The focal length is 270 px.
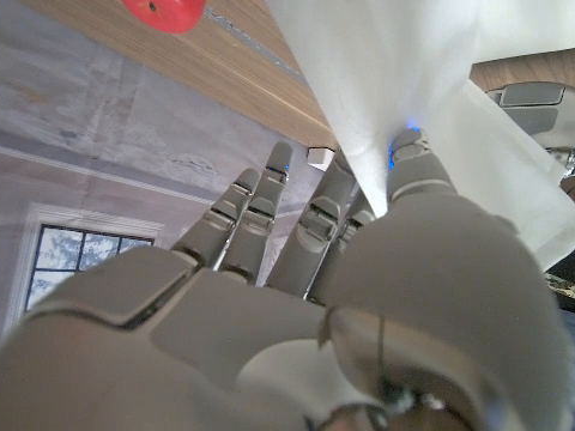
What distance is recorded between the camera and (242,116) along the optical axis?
63.8 cm

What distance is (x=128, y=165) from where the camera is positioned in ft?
1.627

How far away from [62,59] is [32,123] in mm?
105

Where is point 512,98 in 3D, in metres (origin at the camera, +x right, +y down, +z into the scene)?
(0.221, -0.106, 0.260)

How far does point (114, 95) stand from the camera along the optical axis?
0.477m

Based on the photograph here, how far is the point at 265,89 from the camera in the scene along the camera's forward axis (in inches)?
18.97

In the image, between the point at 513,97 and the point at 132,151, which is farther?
the point at 132,151

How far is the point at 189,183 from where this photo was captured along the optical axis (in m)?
0.568

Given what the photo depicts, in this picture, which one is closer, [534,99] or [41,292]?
[534,99]

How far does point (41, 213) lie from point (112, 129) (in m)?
0.165

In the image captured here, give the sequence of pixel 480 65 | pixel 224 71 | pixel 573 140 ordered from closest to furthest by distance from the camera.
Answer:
pixel 573 140 < pixel 480 65 < pixel 224 71

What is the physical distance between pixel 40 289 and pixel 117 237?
0.129 meters

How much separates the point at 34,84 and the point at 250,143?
0.380m

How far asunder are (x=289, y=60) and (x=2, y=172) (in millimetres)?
438

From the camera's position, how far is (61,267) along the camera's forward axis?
44.8 cm

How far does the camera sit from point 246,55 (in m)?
0.389

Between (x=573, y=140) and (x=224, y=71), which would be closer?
(x=573, y=140)

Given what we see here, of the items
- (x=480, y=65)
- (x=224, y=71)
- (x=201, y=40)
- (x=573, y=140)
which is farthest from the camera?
(x=224, y=71)

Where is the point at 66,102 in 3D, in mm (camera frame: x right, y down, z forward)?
(-350, -165, 437)

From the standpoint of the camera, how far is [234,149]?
2.069 ft

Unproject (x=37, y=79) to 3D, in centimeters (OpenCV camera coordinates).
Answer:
(-37.4, -18.8, 41.5)

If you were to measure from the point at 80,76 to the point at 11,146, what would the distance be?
142 mm

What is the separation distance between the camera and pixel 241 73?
0.445 m
